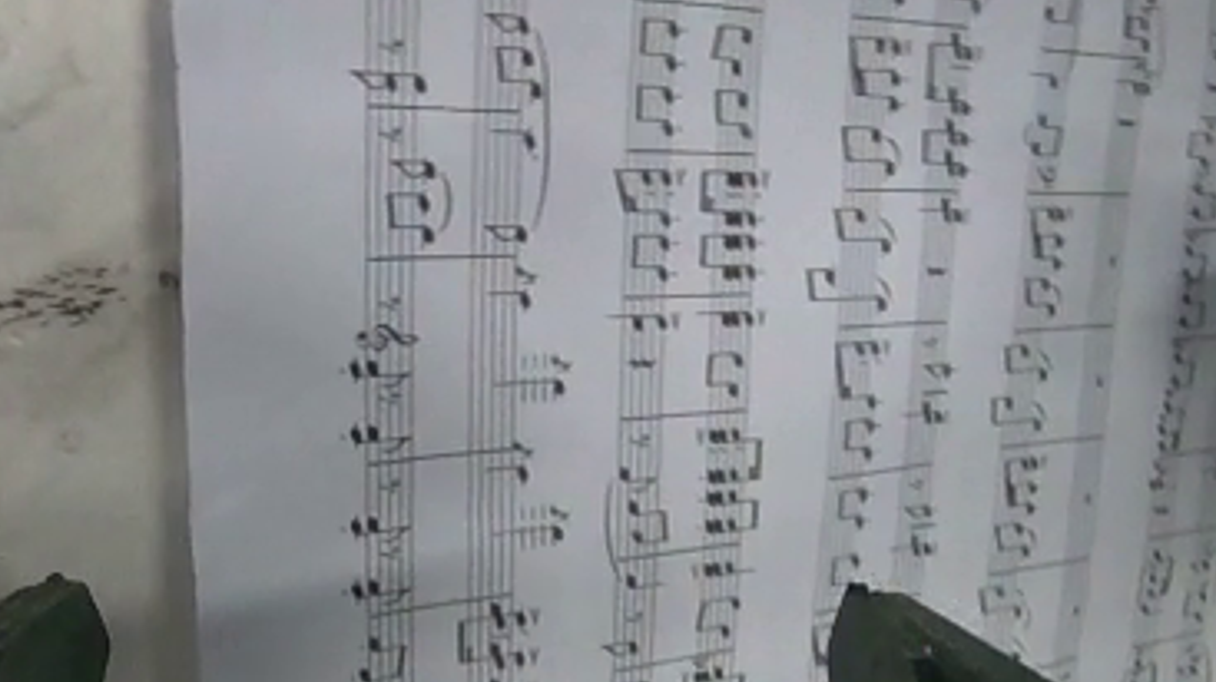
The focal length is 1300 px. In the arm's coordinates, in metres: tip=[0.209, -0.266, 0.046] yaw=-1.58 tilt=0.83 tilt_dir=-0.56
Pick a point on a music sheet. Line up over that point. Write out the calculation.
Music sheet: at (780, 94)
Where the gripper would land: (350, 554)
Gap right in the image ≈ 0.070 m
Gap up in the image ≈ 0.063 m
Image right, in the arm's axes = (cos(yaw), sin(yaw)) = (cos(-1.58), sin(-1.58)) = (-0.009, -1.000)
Image up, in the arm's axes = (-sin(yaw), cos(yaw)) = (1.000, -0.009)
Move = gap right * image right + gap up * image up = 0.070 * (-0.009, -1.000) + 0.063 * (1.000, -0.009) = (0.062, -0.071) m
New position = tip + move = (0.209, -0.266) + (0.062, -0.071) = (0.271, -0.337) m
Length of the move = sqrt(0.062^2 + (-0.071)^2) = 0.094 m
Lined up to begin with (within 0.02 m)? 0.094 >= 0.02, so no
